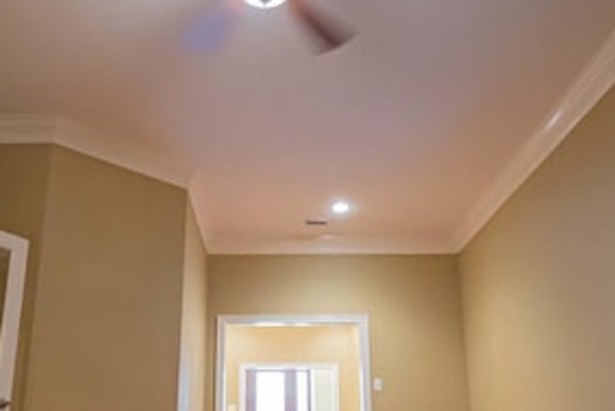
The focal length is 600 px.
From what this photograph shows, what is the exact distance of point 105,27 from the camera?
3.23 metres

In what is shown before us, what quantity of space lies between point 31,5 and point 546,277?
144 inches

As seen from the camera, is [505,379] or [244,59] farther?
[505,379]

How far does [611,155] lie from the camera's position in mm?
3645

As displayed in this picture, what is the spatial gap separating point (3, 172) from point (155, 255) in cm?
120

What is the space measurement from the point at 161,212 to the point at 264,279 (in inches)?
74.4

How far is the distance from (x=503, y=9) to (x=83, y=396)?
3.35 metres

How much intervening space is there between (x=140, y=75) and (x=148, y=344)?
1892 millimetres

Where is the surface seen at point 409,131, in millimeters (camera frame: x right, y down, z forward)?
(693, -490, 4374)

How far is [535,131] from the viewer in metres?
4.40

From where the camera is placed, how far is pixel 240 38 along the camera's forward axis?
3331 mm

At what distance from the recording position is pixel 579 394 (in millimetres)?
3794

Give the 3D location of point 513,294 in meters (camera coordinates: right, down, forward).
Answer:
(1.64, 0.74, 4.95)

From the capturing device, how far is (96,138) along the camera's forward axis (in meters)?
4.26

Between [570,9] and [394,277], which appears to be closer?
[570,9]

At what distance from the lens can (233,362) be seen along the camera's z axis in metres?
9.33

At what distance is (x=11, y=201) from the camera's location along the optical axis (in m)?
3.98

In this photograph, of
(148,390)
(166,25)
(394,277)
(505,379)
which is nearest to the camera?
(166,25)

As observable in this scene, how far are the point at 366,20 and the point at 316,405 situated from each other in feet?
32.1

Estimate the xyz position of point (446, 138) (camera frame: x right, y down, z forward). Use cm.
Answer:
(97, -45, 449)

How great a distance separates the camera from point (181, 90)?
12.5ft

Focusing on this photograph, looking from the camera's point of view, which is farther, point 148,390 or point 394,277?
point 394,277

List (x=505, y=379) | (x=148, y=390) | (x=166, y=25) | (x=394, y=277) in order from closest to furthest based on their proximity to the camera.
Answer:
(x=166, y=25) < (x=148, y=390) < (x=505, y=379) < (x=394, y=277)
